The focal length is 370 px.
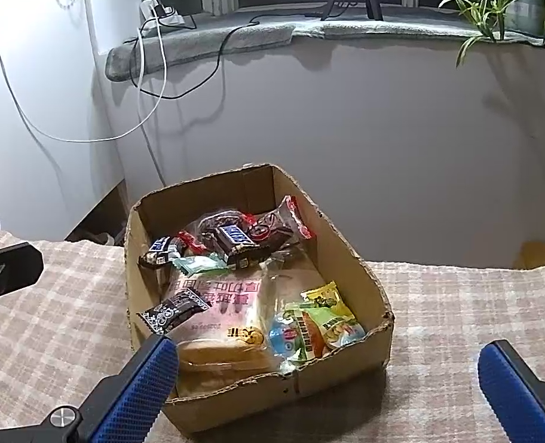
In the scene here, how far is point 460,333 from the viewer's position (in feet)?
0.85

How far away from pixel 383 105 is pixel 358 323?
458 mm

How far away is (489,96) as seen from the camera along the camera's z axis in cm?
53.8

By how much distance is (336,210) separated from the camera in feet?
2.47

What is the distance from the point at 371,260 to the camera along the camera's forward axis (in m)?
0.80

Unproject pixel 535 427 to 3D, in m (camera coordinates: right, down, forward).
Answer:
(0.060, 0.048, 0.059)

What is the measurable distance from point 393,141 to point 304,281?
41.5 centimetres

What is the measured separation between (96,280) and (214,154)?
0.44 m

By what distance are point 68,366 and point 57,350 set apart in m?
0.03

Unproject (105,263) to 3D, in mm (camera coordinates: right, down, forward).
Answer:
(-193, 45, 391)

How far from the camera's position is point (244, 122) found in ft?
2.30

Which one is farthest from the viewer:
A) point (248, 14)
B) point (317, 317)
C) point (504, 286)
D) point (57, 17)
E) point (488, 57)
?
point (248, 14)

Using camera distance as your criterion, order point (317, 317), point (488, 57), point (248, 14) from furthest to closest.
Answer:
point (248, 14) → point (488, 57) → point (317, 317)

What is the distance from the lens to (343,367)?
0.21m

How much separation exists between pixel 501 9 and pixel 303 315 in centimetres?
51.1

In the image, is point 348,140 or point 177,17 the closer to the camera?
point 348,140

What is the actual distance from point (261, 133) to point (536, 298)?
0.56 meters

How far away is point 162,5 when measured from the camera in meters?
0.77

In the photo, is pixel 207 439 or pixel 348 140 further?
pixel 348 140

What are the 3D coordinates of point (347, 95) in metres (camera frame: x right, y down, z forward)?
(0.128, -0.224, 0.616)

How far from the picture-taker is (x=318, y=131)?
669 mm

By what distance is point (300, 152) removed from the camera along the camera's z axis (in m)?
0.70
